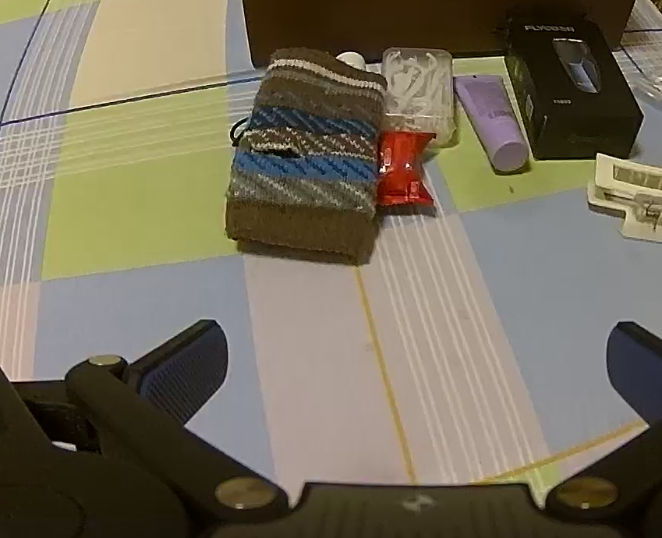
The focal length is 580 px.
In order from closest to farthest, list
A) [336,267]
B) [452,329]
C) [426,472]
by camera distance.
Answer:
[426,472] → [452,329] → [336,267]

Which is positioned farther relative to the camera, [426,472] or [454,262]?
[454,262]

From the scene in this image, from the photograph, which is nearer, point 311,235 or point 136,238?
point 311,235

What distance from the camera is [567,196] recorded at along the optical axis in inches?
15.21

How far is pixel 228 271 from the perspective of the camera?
37.1 centimetres

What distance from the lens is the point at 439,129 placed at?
0.410m

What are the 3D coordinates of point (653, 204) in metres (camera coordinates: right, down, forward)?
(0.216, -0.039, 0.347)

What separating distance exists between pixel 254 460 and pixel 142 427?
0.789 feet

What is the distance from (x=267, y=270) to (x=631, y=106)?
0.935 ft

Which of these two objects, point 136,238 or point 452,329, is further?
point 136,238

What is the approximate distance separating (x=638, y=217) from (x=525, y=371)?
139mm

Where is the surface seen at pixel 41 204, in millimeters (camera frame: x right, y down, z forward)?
(-225, -42, 409)

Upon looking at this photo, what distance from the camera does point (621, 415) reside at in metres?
0.301

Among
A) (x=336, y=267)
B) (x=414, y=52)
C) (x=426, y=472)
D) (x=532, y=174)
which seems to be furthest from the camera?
(x=414, y=52)

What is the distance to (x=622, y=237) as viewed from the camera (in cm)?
36.4

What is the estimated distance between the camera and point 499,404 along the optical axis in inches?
12.33

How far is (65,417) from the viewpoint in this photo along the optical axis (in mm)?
92

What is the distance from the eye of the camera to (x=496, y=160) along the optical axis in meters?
0.388

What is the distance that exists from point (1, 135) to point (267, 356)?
1.070 feet

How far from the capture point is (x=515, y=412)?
0.310 m

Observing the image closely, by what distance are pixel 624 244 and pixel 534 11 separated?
217mm

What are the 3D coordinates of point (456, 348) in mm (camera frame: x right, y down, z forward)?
(72, 48, 333)

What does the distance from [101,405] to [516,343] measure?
0.939 feet
